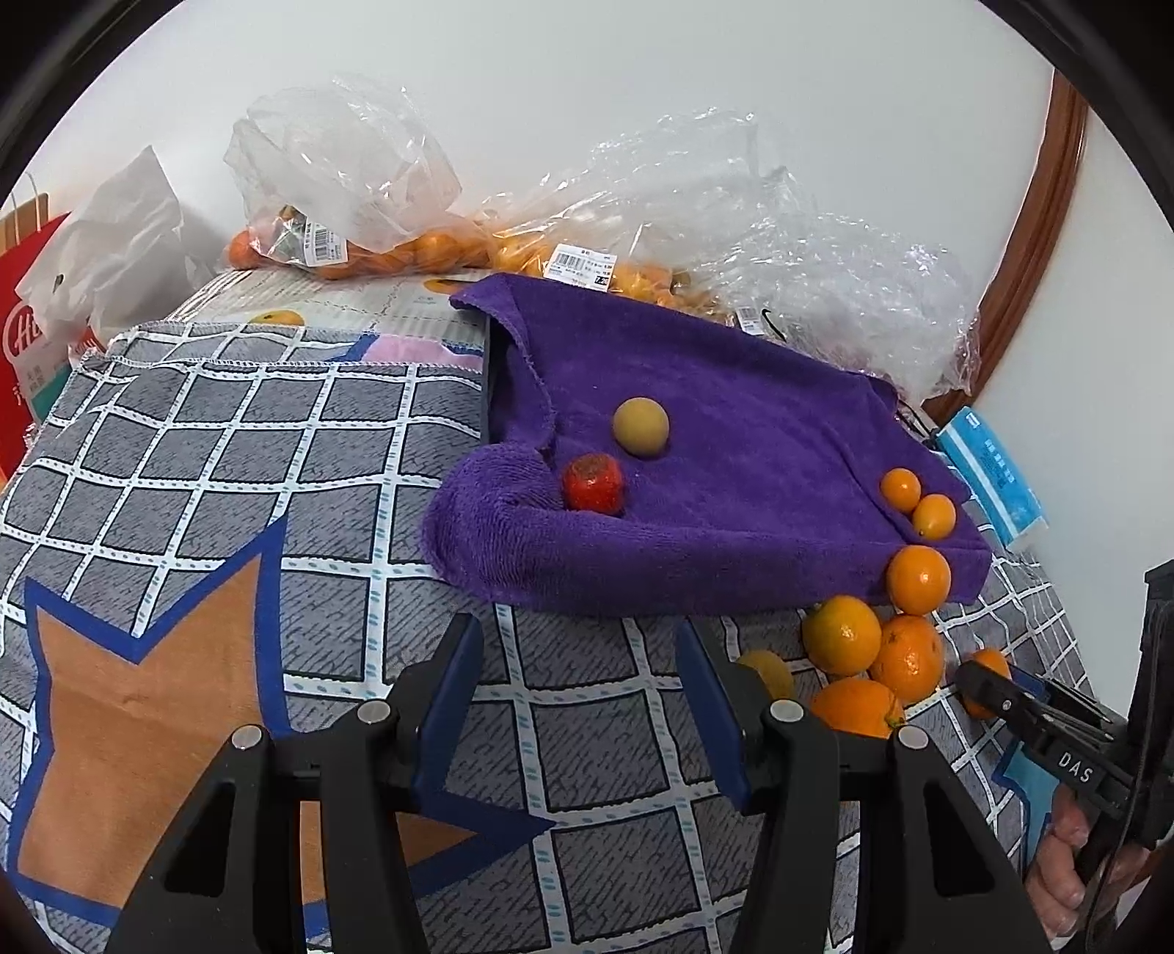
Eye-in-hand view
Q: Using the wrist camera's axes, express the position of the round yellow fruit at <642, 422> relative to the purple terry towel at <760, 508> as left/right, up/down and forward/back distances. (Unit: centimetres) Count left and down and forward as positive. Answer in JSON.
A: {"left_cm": 6.2, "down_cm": -3.8, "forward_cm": -1.5}
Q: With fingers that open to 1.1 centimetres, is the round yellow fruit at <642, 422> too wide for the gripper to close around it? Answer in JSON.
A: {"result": true}
